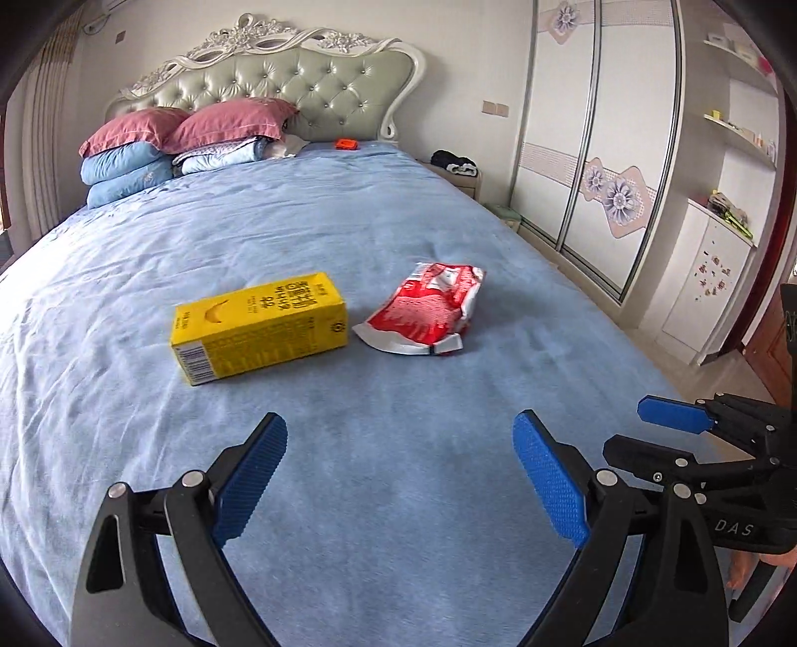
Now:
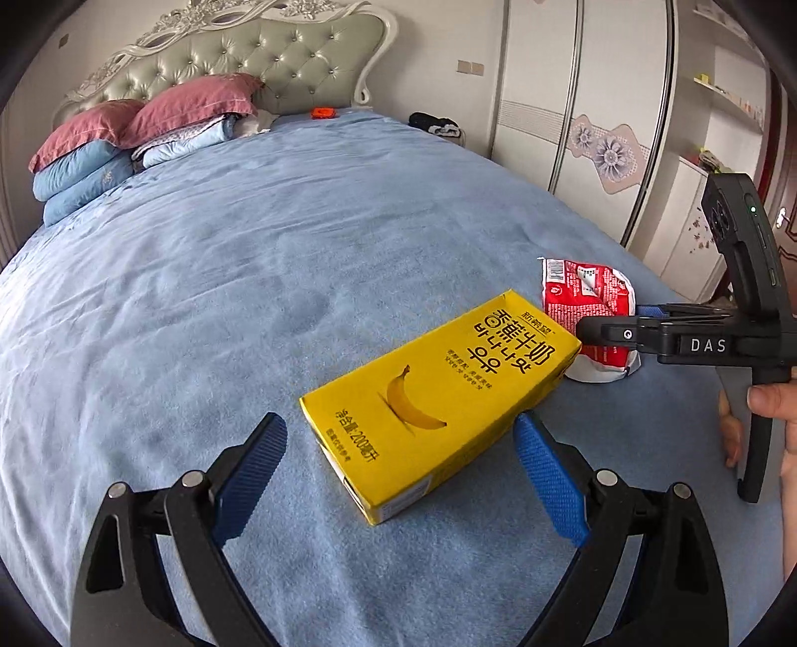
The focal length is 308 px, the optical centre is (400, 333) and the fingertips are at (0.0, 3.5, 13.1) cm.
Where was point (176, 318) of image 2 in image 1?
[162, 285]
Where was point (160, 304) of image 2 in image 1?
[156, 276]
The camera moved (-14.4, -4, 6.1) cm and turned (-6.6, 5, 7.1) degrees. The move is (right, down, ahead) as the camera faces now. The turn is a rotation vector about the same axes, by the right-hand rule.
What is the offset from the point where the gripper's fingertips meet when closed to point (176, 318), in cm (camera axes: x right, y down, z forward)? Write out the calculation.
Same point in image 1: (162, 285)
Lens distortion: too large to triangulate
Depth: about 19.1 cm
Right of the camera: about -17.2 cm
Down from the camera: about -1.1 cm
From the fingertips = (right, down, depth) - fingertips = (-17.2, -1.1, 19.1) - (0.0, 3.5, 13.1) = (-17.2, -4.6, 6.0) cm
Would closing now pinch that exact spot? no
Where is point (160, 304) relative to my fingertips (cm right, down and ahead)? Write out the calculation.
Same point in image 1: (156, 276)
Lens distortion: too large to triangulate
Depth: about 20.3 cm
Right of the camera: about -20.5 cm
Down from the camera: about -2.4 cm
From the fingertips = (right, down, depth) - fingertips = (-20.5, -2.4, 20.3) - (0.0, 3.5, 13.1) = (-20.5, -5.9, 7.2) cm
Would closing now pinch that exact spot? no
